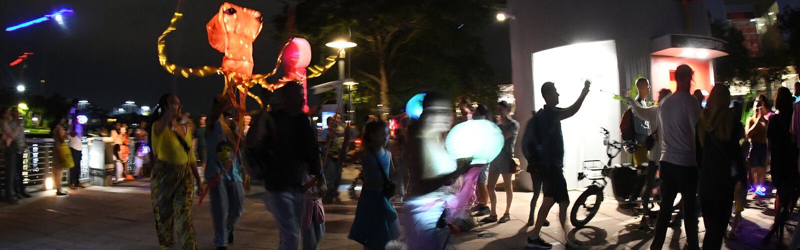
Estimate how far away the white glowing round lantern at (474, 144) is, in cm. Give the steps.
Opposite edges: (445, 141), (504, 141)
Physical size ~ 36.9 cm
Size in pixels = 504 - 445 = 59 px
Focal length ~ 520 px
Depth = focal length * physical size / size in pixels = 520 * 36.9 / 59 = 325.2 cm
